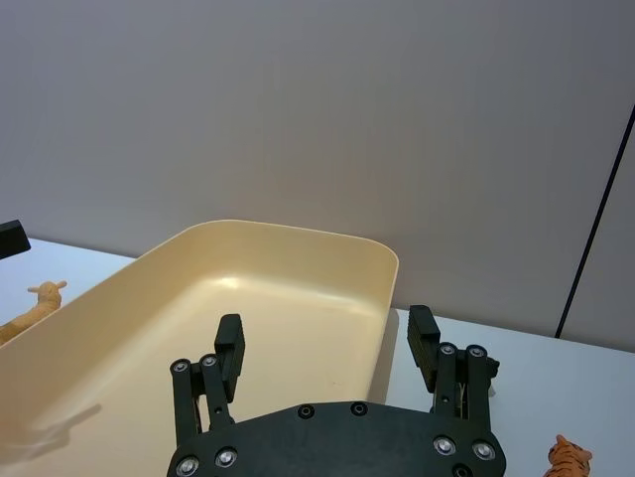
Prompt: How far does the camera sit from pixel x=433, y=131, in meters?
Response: Roughly 0.386 m from the viewpoint.

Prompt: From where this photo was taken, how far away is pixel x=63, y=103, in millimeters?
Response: It's 494 mm away.

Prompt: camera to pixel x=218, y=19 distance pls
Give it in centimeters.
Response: Pixel x=218, y=19 sits about 39.9 cm away.

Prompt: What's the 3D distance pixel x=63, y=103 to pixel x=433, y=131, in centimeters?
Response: Straight line: 45.8 cm.

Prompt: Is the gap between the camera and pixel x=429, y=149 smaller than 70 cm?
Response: Yes

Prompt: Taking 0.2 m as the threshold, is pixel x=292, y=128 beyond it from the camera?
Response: Yes

